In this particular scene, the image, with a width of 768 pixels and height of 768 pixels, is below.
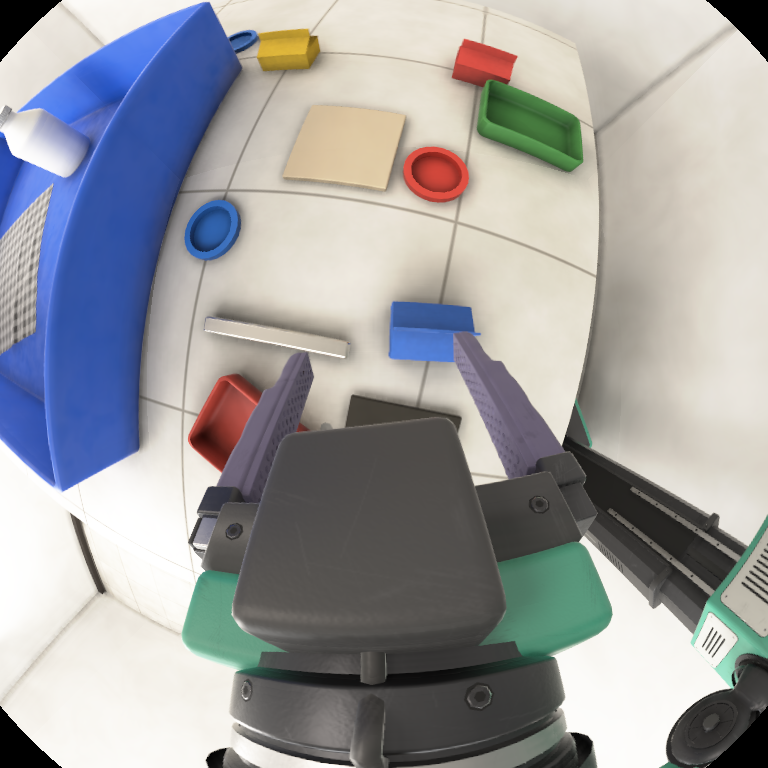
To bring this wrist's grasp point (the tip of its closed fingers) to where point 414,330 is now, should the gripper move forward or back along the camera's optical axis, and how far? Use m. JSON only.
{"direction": "forward", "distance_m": 0.054}

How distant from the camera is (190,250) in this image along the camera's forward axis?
253 mm

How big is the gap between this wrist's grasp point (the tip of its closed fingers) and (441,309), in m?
0.103

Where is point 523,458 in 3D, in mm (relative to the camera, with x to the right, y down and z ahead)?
(41, 22, 80)

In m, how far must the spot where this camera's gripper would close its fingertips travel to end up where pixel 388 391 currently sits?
0.123

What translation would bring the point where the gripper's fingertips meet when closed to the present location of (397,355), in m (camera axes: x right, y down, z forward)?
(0.013, -0.008, 0.083)

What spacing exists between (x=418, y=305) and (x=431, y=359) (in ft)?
0.154

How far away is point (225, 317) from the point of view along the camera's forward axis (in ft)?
0.898

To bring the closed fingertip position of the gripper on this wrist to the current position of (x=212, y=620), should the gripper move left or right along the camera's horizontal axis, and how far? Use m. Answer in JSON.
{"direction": "left", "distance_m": 0.031}

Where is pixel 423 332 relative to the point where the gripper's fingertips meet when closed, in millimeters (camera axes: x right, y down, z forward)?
(33, -25, 69)

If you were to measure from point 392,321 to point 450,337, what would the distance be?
5.0 centimetres

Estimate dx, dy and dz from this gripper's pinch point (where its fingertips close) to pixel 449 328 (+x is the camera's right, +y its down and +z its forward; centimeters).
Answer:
(5.4, -2.9, 7.0)

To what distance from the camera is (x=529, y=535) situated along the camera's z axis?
0.049m

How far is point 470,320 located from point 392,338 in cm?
6.8

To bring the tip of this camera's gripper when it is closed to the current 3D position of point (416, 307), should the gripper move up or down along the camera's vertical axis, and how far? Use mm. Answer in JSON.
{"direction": "up", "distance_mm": 47}

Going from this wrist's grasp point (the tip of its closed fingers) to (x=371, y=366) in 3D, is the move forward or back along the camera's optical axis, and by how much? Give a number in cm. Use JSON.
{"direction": "forward", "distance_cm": 11.7}

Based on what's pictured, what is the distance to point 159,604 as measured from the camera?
1261 millimetres

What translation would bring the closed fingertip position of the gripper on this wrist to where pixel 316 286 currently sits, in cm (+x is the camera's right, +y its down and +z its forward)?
(-6.3, -7.7, 10.5)

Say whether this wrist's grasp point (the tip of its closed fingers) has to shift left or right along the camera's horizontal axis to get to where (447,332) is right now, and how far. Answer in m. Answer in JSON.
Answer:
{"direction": "right", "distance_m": 0.049}

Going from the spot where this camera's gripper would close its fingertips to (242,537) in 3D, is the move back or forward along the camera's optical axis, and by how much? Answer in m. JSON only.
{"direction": "back", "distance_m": 0.112}
